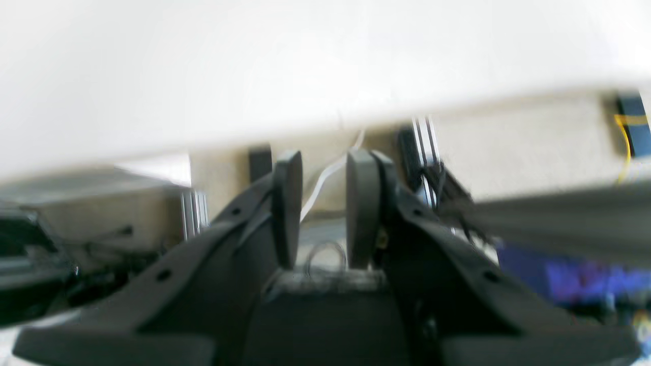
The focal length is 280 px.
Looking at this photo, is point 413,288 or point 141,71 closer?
point 413,288

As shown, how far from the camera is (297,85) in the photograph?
0.598 ft

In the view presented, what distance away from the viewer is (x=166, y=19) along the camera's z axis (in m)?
0.21

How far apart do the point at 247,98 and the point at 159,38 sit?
89 millimetres

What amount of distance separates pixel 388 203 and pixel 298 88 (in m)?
0.13

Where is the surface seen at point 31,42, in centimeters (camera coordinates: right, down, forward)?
(-25.3, -12.2, 22.7)

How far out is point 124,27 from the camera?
210mm

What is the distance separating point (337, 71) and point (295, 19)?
0.162 feet

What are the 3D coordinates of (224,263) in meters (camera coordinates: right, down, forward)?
(-0.024, 0.017, 0.062)

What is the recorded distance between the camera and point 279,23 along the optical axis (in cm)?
18.9

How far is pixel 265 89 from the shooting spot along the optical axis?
186 millimetres

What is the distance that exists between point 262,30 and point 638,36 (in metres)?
0.23

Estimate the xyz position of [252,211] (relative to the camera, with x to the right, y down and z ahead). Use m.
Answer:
(-0.022, 0.007, 0.077)

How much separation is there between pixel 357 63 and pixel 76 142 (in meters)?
0.22

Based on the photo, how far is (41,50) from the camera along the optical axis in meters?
0.22

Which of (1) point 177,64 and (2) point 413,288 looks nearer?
(2) point 413,288

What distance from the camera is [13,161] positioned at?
21.8cm

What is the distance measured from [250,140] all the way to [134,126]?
9.1cm

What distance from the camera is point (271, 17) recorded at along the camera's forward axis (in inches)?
7.49

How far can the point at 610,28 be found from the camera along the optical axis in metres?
0.15
